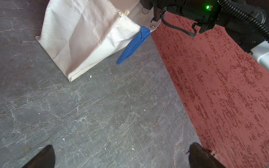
**Question:** Along the viewing direction, how far away is the spot at <124, 122> in centimeters? Reply in plain English.
**Answer:** Roughly 45 centimetres.

**Question:** In terms of distance to the camera, which is greater: the spot at <109, 167> or the spot at <240, 63>? Reply in plain English.
**Answer:** That's the spot at <240, 63>.

**Question:** Any idea how far the spot at <107, 51> is from the spot at <109, 167> in centimeters? Reply in plain English.
**Answer:** Around 28 centimetres, point to point.

**Question:** Depth reading at the spot at <107, 51> in centimeters? Reply in plain English.
**Answer:** Depth: 34 centimetres.

**Question:** From the spot at <124, 122>, how far is the spot at <205, 13> in centimeters? Reply in plain English.
**Answer:** Close to 35 centimetres.

**Question:** Give the depth of the spot at <249, 0> relative to the camera. [centimeters] Reply in plain English.
**Answer:** Close to 20 centimetres.

